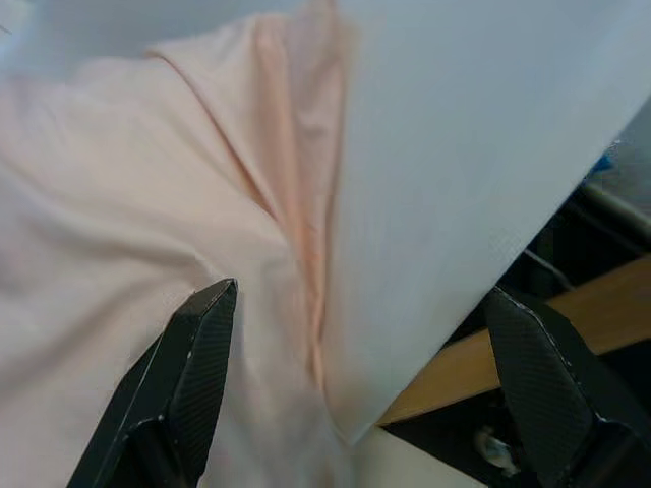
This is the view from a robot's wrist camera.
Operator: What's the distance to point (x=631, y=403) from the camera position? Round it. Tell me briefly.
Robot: Somewhere near 0.07 m.
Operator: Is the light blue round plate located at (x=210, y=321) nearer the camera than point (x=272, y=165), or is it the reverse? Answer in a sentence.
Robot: I can't find the light blue round plate in this picture.
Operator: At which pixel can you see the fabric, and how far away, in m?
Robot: (x=153, y=255), 0.13 m
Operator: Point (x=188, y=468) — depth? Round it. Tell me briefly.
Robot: Roughly 0.08 m.
